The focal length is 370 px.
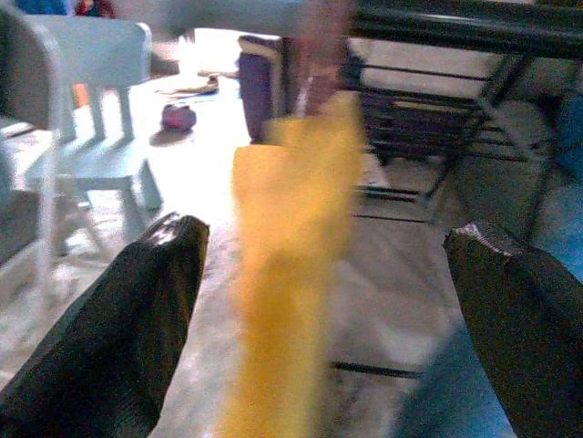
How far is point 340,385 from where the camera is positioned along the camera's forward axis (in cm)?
86.1

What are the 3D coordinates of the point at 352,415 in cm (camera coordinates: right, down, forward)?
(13.6, 45.0, 82.7)

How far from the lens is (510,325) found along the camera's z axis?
0.242 feet

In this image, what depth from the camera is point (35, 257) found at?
654 mm

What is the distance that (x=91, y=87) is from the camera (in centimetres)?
107.2

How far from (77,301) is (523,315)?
0.08 m

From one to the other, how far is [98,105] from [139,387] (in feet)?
4.00

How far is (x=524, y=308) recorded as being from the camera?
70 mm

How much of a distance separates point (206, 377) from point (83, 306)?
888 mm

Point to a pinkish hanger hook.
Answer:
(318, 51)

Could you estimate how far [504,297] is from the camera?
0.248ft

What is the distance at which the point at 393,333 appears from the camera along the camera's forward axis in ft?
3.12

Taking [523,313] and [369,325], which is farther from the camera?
[369,325]

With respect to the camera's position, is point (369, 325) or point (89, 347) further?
point (369, 325)

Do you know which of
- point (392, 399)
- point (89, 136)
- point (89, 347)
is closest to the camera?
point (89, 347)

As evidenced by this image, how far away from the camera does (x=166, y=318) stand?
7.2 cm

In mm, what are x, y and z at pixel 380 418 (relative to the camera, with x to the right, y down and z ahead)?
(199, 455, 825)

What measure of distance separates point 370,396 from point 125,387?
0.91 metres

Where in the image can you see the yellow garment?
(292, 229)
